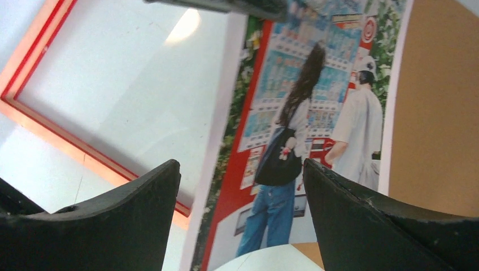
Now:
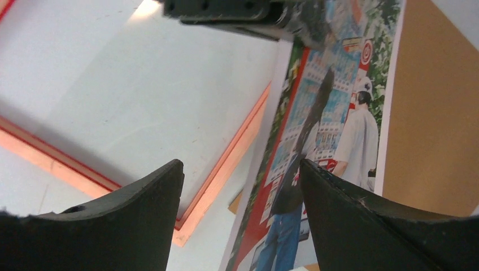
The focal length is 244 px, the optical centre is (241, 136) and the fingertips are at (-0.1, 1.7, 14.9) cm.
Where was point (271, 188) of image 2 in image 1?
[250, 156]
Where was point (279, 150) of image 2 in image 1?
[252, 118]
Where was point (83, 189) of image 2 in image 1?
[109, 179]
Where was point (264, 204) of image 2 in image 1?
[243, 170]
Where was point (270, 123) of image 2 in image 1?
[230, 89]
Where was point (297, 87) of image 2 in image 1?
[263, 58]
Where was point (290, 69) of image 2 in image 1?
[248, 40]
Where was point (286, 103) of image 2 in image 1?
[249, 72]
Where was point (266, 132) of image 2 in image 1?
[226, 97]
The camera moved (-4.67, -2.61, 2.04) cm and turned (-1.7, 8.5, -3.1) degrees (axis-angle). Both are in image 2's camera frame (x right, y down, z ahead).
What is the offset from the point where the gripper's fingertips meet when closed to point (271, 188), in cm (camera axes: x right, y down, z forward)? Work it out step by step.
Same point in image 1: (250, 156)
Lens distortion: small
Without the rotation = (250, 156) rotated by (1.7, -8.5, 3.1) degrees = (213, 148)
Disparity in x = 213 - 271 = -58 px
Pixels from centre = 213 - 241 = -28 px
Depth = (focal length × move right - pixels from centre × move ahead) / disparity = (244 × (-4.67) - (-28) × 2.04) / (-58) = (-1139.48 - (-57.12)) / (-58) = -1082.36 / (-58) = 18.7 cm
Right of the camera = (x - centre x) × depth / focal length = (271 - 241) × 18.7 / 244 = 2.3 cm
Down from the camera = (y - centre y) × depth / focal length = (188 - 136) × 18.7 / 244 = 4.0 cm
From the fingertips = (right, down, depth) - fingertips = (2.3, 4.0, 18.7) - (-0.1, 1.7, 14.9) = (2.4, 2.3, 3.8) cm
Between the fingers? no
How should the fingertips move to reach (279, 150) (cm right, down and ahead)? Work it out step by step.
Same point in image 1: (252, 118)
Lens distortion: small
Without the rotation = (252, 118) rotated by (1.7, -8.5, 3.1) degrees = (217, 110)
Disparity in x = 217 - 279 = -62 px
Pixels from centre = 217 - 241 = -24 px
Depth = (focal length × move right - pixels from centre × move ahead) / disparity = (244 × (-4.67) - (-24) × 2.04) / (-62) = (-1139.48 - (-48.96)) / (-62) = -1090.52 / (-62) = 17.6 cm
Right of the camera = (x - centre x) × depth / focal length = (279 - 241) × 17.6 / 244 = 2.7 cm
Down from the camera = (y - centre y) × depth / focal length = (150 - 136) × 17.6 / 244 = 1.0 cm
From the fingertips = (right, down, depth) - fingertips = (2.7, 1.0, 17.6) - (-0.1, 1.7, 14.9) = (2.8, -0.7, 2.7) cm
Between the fingers? no
